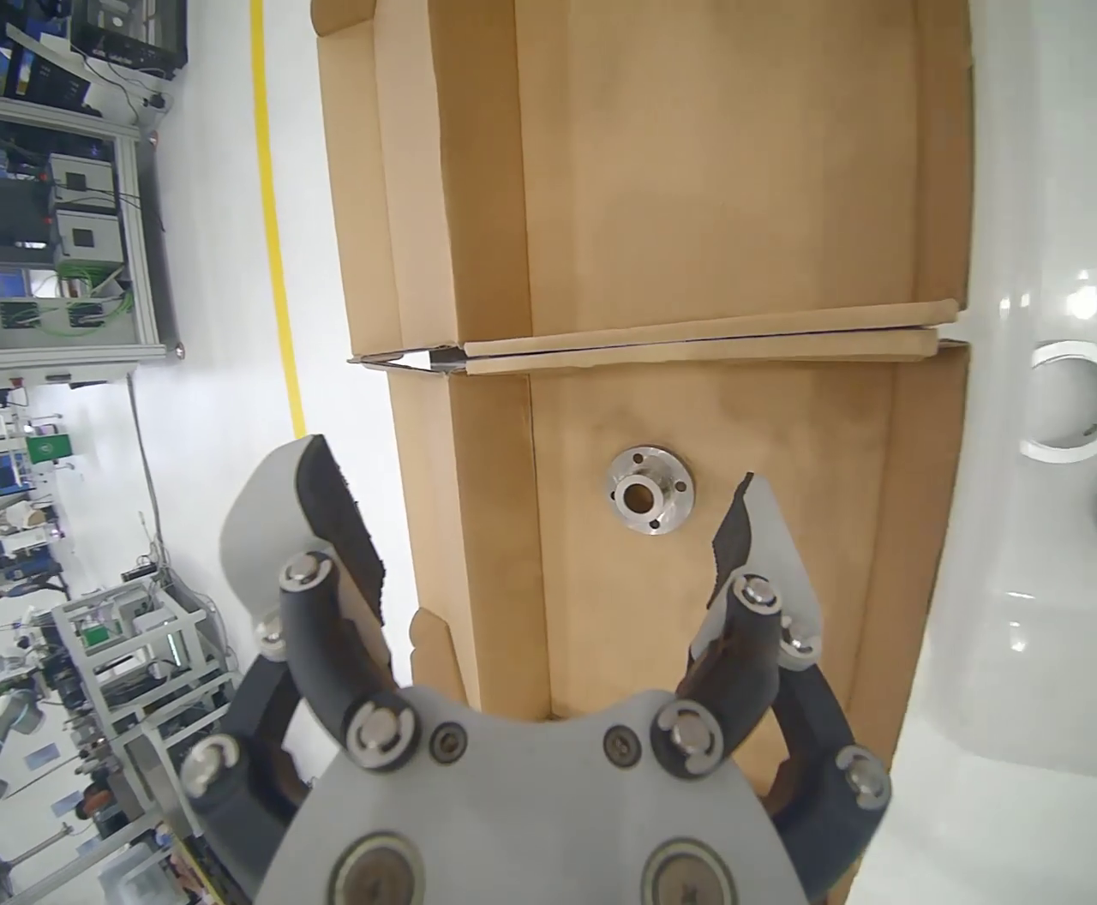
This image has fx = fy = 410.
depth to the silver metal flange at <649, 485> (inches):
9.2
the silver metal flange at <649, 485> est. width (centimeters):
4.7
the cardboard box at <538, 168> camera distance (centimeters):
25.4
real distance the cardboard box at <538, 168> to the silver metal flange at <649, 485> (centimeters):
21.0
